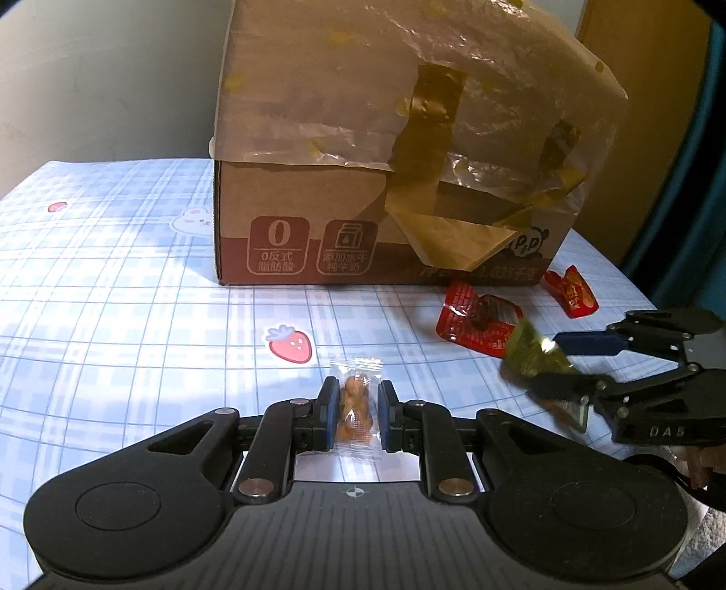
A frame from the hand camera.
<question>How far apart are the checked tablecloth at pixel column 113, row 290 and the cardboard box at pixel column 409, row 136 in real space, point to point?
A: 0.22 metres B: 0.14 metres</question>
<answer>A</answer>
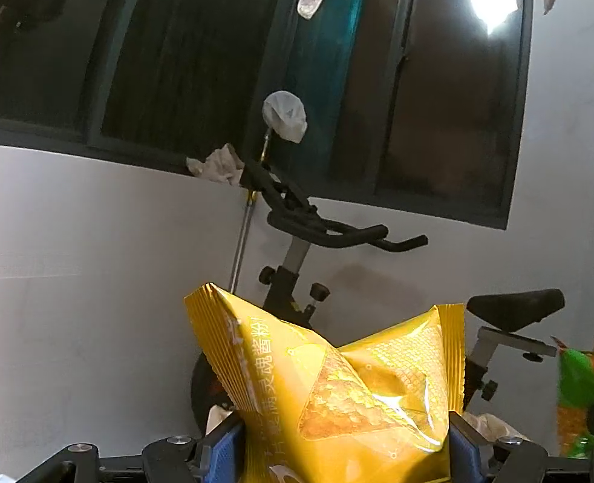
<question>How far apart are the spot at pixel column 125, row 437 and the spot at pixel column 351, row 98 in real space, point to point?
A: 2.49 metres B: 0.90 metres C: 1.50 metres D: 4.13 metres</question>
<answer>C</answer>
